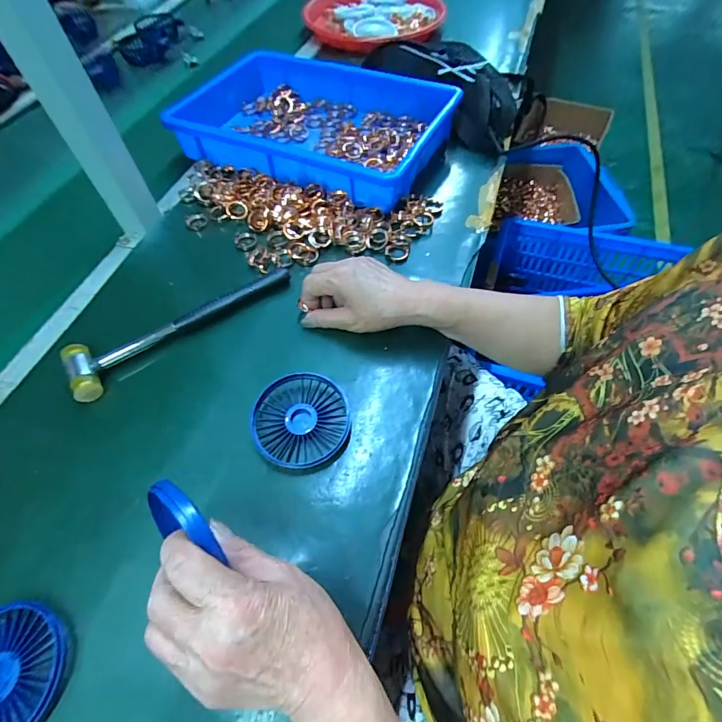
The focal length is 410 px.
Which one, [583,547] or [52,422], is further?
[52,422]

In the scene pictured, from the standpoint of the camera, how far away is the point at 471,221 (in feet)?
1.737

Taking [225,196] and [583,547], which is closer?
[583,547]

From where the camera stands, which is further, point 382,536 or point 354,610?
point 382,536

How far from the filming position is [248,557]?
0.253 meters

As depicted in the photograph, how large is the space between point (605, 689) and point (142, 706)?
0.943ft

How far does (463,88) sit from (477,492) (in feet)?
1.923

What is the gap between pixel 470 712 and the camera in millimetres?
229

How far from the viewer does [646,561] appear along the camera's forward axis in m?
0.167

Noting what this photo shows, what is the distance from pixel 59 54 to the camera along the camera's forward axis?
0.353 m

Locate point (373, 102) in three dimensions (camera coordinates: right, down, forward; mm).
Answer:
(18, -390, 621)

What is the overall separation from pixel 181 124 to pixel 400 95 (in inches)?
12.20

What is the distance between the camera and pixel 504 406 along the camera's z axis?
0.594 metres

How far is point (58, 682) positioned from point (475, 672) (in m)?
0.281

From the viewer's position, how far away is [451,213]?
0.534 meters

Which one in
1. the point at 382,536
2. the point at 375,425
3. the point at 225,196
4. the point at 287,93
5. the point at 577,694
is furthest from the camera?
the point at 287,93

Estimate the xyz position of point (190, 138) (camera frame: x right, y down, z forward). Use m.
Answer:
(-0.225, -0.293, 0.543)

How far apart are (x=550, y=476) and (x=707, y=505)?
0.090m

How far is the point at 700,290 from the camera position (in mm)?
227

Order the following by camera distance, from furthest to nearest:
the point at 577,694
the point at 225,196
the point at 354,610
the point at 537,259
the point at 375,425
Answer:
the point at 537,259, the point at 225,196, the point at 375,425, the point at 354,610, the point at 577,694

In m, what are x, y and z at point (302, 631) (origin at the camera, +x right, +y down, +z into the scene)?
(-0.031, 0.145, 0.221)

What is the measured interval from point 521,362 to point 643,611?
28.8 centimetres

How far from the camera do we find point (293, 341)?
43.6 centimetres
